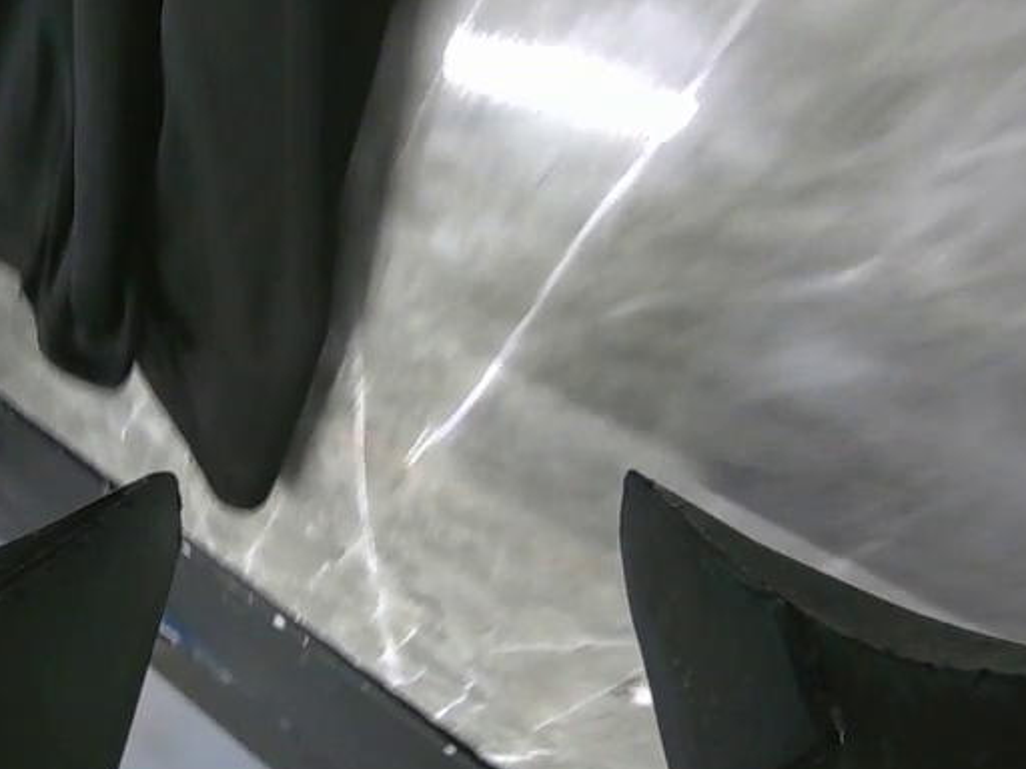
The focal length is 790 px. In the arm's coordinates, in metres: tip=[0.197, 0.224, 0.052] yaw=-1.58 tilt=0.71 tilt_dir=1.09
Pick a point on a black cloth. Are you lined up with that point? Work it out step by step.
Black cloth: pixel (125, 99)
Spot straight below the gripper: (512, 400)
Error right in the image ≈ -0.098 m
Error up in the image ≈ 0.055 m
Image right, in the arm's axes = (cos(yaw), sin(yaw)) = (cos(-1.58), sin(-1.58)) = (-0.009, -1.000)
Image up, in the arm's axes = (-sin(yaw), cos(yaw)) = (1.000, -0.009)
Move = error right × image right + error up × image up = -0.098 × (-0.009, -1.000) + 0.055 × (1.000, -0.009) = (0.056, 0.098) m
New position = tip + move = (0.197, 0.224) + (0.056, 0.098) = (0.253, 0.322) m
Distance to move = √(0.056² + 0.098²) = 0.113 m
Lined up (within 0.02 m)? 0.113 ≥ 0.02, so no
